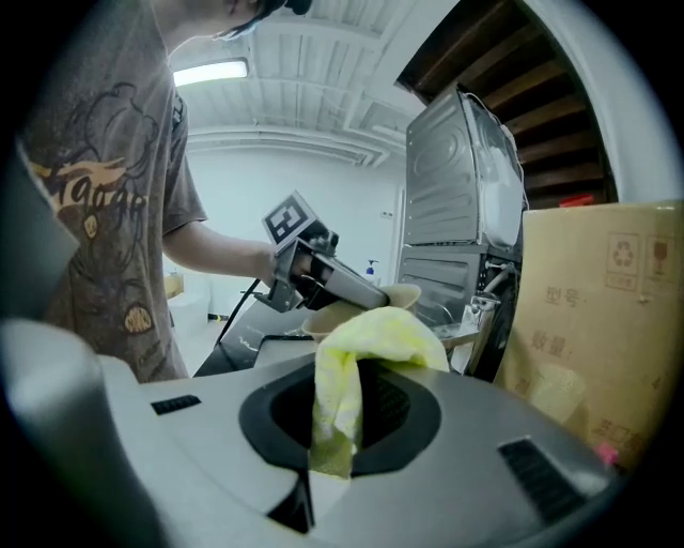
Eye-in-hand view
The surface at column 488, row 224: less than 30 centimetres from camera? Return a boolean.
False

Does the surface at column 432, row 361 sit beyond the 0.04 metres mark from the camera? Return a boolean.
True

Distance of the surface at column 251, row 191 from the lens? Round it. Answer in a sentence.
The camera is separated from the surface at column 251, row 191 by 192 centimetres.

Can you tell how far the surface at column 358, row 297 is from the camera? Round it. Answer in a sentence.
The distance from the camera to the surface at column 358, row 297 is 18 centimetres.

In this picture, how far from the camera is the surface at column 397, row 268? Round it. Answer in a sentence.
The surface at column 397, row 268 has a depth from the camera of 251 centimetres.

